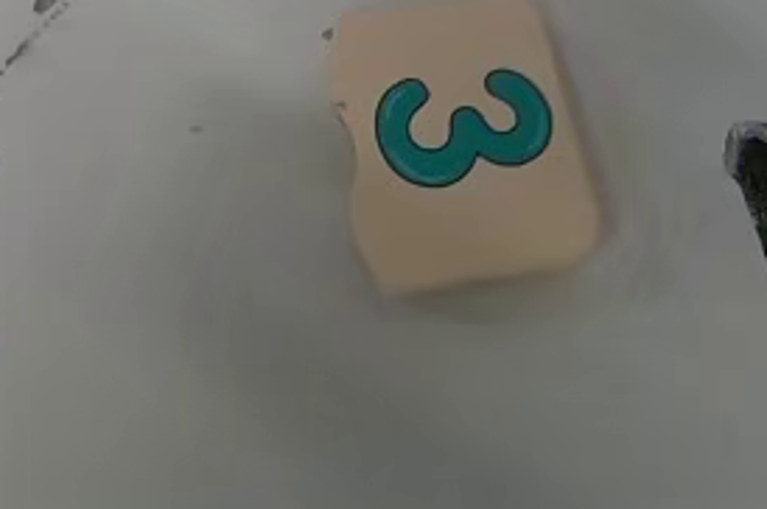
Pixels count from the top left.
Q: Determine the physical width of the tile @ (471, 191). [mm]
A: 27 mm
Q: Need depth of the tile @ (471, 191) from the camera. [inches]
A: 5.1 in
